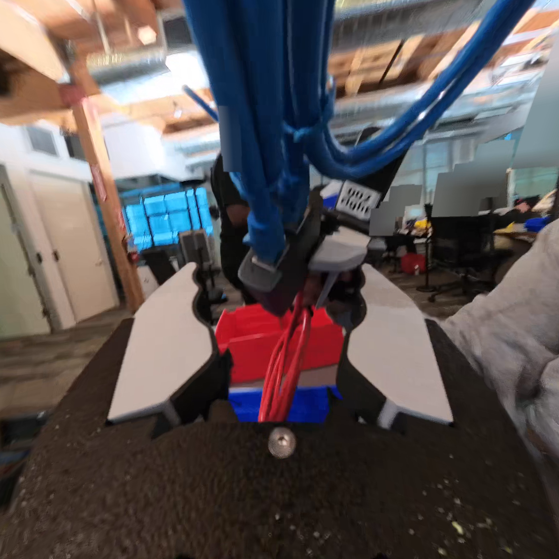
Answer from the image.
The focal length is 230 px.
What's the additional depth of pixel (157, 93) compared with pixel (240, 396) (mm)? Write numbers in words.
two thousand two hundred fifty-eight millimetres

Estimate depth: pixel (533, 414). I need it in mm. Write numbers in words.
two hundred fifty-four millimetres

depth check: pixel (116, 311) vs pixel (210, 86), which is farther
pixel (116, 311)

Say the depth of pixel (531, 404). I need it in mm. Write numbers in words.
two hundred sixty-seven millimetres

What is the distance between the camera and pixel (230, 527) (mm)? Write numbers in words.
thirty-nine millimetres

